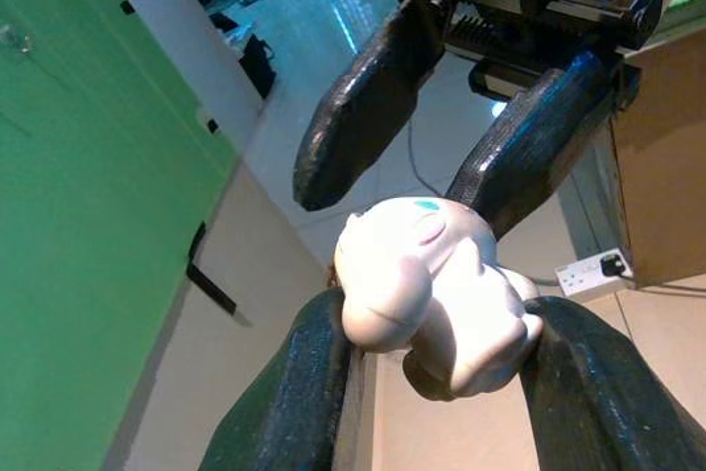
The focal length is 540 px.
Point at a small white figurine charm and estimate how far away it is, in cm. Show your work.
Location: (429, 296)
Edges: (342, 231), (528, 352)
Size in pixels = √((528 − 342)² + (352 − 231)²) = 222 px
Real size ≈ 3.7 cm
Depth = focal length × real size ÷ size in pixels = 540 × 3.7 ÷ 222 = 9.0 cm
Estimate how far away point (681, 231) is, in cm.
89.3
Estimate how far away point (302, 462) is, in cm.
6.0
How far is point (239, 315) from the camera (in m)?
0.75
